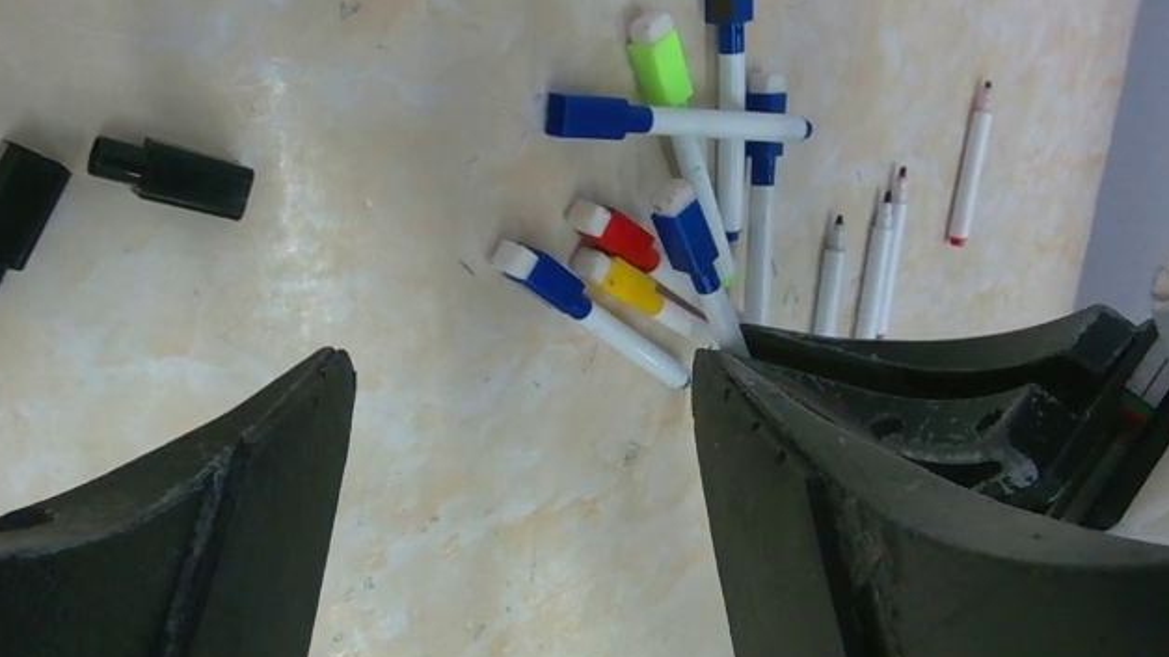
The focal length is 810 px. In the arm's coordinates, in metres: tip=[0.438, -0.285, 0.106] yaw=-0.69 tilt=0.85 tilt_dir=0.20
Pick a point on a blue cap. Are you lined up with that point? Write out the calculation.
Blue cap: pixel (579, 116)
Going straight down, the gripper lands at: (331, 272)
Offset right in the picture: about 0.076 m
Offset up in the picture: about 0.040 m
Picture right, in the arm's axes = (cos(yaw), sin(yaw)) = (cos(-0.69), sin(-0.69)) = (0.771, -0.637)
Picture up, in the arm's axes = (-sin(yaw), cos(yaw)) = (0.637, 0.771)
Move = offset right * picture right + offset up * picture up = 0.076 * (0.771, -0.637) + 0.040 * (0.637, 0.771) = (0.084, -0.018) m
Target = tip + move = (0.438, -0.285) + (0.084, -0.018) = (0.522, -0.303) m
Distance to move = sqrt(0.084^2 + (-0.018)^2) = 0.086 m
Lined up (within 0.02 m)? 0.086 >= 0.02, so no
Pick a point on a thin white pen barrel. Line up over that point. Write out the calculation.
Thin white pen barrel: pixel (980, 123)
Going straight down, the gripper lands at: (331, 272)
Offset right in the picture: about 0.353 m
Offset up in the picture: about 0.026 m
Picture right, in the arm's axes = (cos(yaw), sin(yaw)) = (cos(-0.69), sin(-0.69)) = (0.771, -0.637)
Picture up, in the arm's axes = (-sin(yaw), cos(yaw)) = (0.637, 0.771)
Move = offset right * picture right + offset up * picture up = 0.353 * (0.771, -0.637) + 0.026 * (0.637, 0.771) = (0.289, -0.205) m
Target = tip + move = (0.438, -0.285) + (0.289, -0.205) = (0.727, -0.490) m
Distance to move = sqrt(0.289^2 + (-0.205)^2) = 0.354 m
Lined up before moving (within 0.02 m)? 0.354 >= 0.02, so no
